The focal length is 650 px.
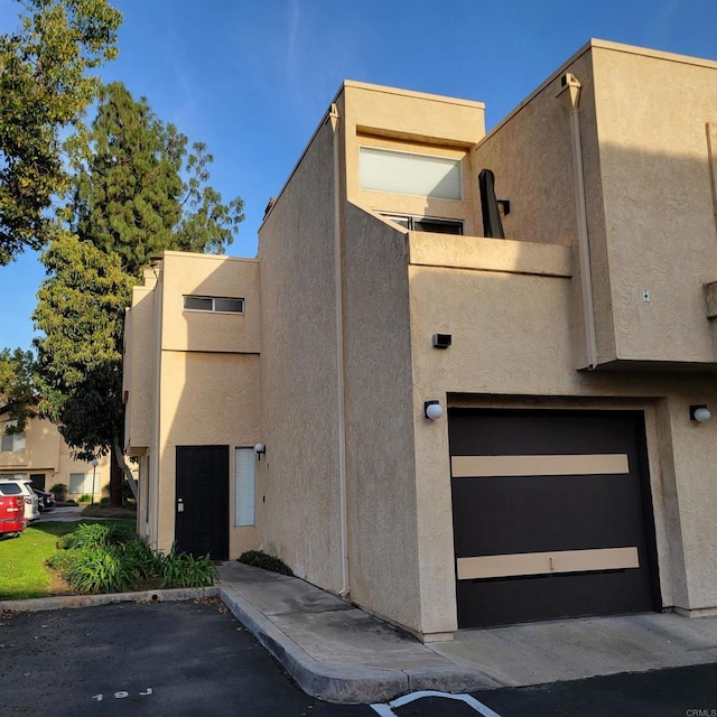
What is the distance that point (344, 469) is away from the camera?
29.6 feet

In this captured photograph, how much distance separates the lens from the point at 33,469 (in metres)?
44.8

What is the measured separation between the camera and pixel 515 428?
7.72 metres

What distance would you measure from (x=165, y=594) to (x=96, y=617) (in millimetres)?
1301

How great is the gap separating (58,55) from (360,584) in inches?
379

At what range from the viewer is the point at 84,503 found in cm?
4359

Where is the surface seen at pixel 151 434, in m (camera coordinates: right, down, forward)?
(-5.03, 1.84, 15.82)

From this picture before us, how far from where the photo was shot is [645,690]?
549cm

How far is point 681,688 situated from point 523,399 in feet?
10.5

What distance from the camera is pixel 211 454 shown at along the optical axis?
46.8 ft

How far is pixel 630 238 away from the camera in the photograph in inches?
279

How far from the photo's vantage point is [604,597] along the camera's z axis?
302 inches

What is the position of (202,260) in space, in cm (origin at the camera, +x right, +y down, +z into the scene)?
(-360, -226, 1498)

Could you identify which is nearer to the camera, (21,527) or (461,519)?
(461,519)

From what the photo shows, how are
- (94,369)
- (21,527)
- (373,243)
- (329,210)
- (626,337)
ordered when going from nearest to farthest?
(626,337) < (373,243) < (329,210) < (21,527) < (94,369)

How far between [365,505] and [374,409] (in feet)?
4.12

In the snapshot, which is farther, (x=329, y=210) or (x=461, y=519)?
(x=329, y=210)

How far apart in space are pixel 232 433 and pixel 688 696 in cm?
1072

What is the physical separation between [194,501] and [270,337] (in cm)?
389

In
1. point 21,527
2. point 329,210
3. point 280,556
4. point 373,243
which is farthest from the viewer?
point 21,527

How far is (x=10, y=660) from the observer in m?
6.62

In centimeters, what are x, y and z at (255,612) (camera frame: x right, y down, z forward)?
(-130, 321, 823)

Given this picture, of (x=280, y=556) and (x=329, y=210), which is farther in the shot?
(x=280, y=556)
